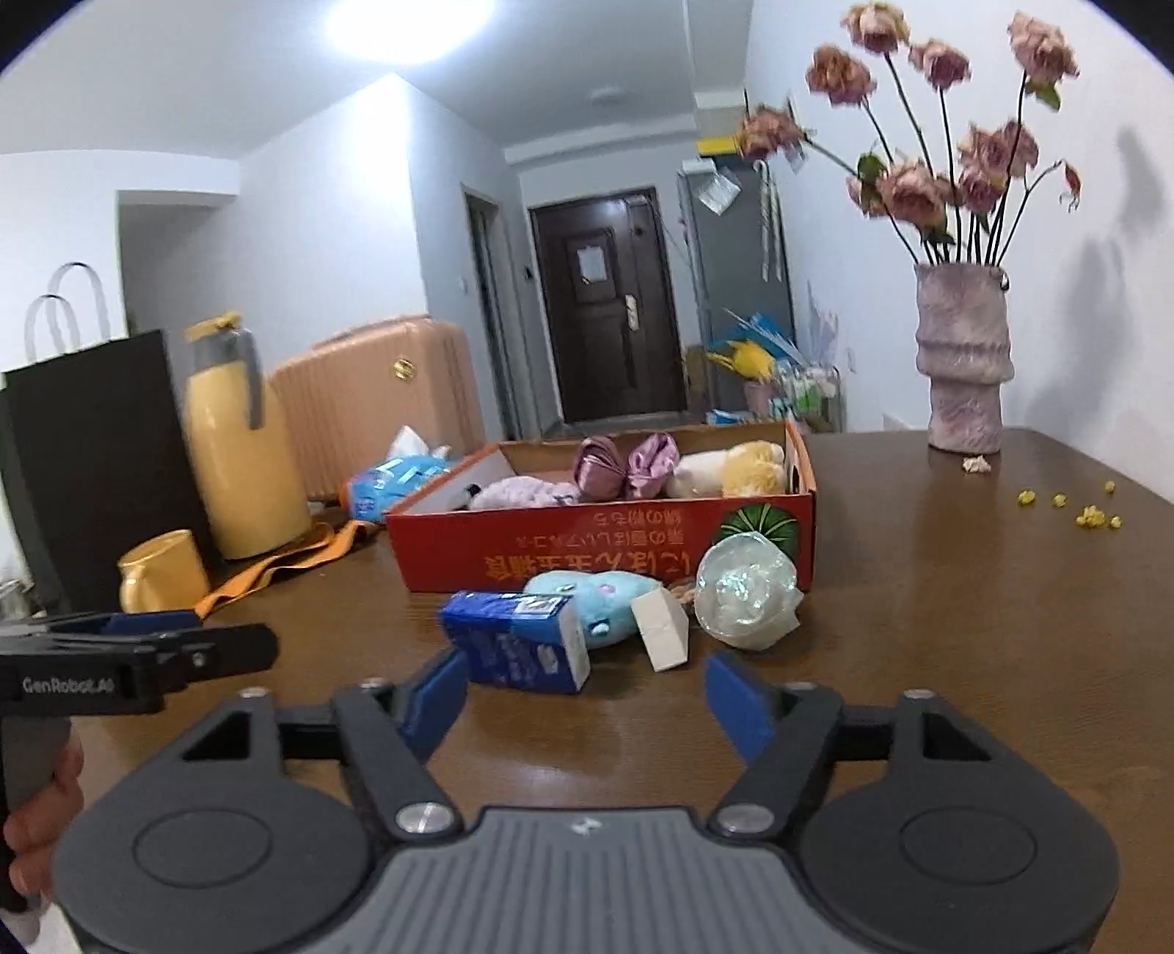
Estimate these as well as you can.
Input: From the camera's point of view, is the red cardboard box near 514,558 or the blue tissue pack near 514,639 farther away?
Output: the red cardboard box
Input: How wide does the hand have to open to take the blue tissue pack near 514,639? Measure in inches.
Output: 3.1 inches
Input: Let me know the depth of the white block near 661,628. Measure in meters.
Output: 0.304 meters
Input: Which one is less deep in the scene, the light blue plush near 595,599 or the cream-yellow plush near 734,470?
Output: the light blue plush
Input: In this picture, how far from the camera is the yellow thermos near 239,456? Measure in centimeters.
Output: 57.6 centimeters
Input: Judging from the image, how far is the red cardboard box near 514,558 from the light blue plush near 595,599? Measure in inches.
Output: 4.2 inches
